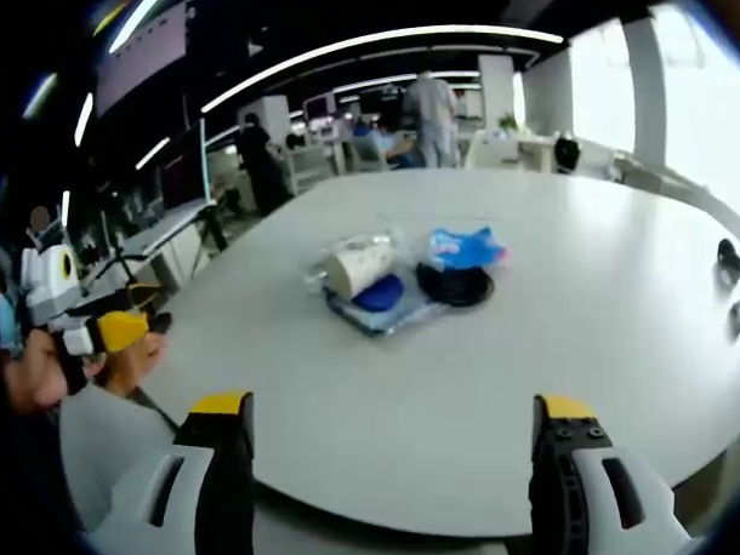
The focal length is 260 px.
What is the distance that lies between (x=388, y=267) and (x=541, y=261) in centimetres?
26.2

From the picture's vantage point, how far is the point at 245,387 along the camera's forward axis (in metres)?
0.263

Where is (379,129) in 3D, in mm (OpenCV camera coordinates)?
(67, -1526, 2315)

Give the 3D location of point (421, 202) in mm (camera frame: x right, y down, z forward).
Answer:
(138, -204, 667)

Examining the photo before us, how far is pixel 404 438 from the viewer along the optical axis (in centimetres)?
19.1

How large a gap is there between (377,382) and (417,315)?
90 millimetres

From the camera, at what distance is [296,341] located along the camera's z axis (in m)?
0.317

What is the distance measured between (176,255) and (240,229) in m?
2.055

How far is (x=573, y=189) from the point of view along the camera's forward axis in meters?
0.655

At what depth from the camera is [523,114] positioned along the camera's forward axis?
13.557ft

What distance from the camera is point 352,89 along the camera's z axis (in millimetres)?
4538

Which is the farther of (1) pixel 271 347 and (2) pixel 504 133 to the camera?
(2) pixel 504 133

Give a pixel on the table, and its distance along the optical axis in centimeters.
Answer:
[597,353], 19.7 centimeters

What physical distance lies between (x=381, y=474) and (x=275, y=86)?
6391 millimetres

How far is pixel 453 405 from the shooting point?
0.681 feet

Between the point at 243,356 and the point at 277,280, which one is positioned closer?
the point at 243,356

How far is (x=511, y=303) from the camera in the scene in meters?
0.300

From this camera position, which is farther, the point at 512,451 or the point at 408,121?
the point at 408,121
